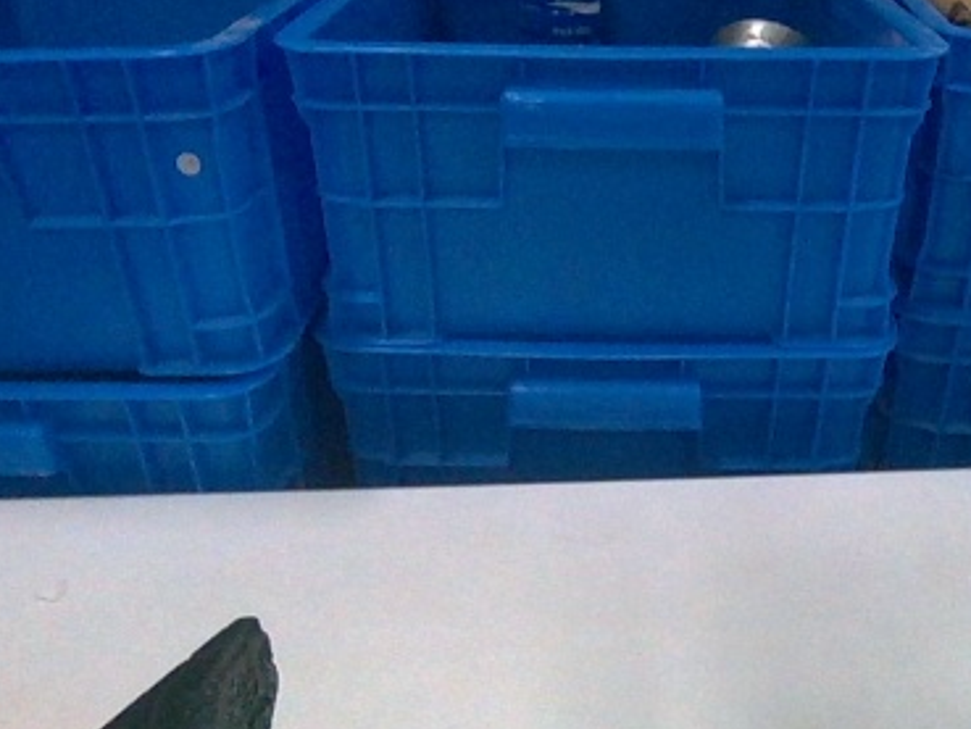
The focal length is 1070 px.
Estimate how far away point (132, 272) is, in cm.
49.9
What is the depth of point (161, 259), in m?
0.495
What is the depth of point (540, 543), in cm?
51.1
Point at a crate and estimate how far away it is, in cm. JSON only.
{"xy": [643, 188], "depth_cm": 52.4}
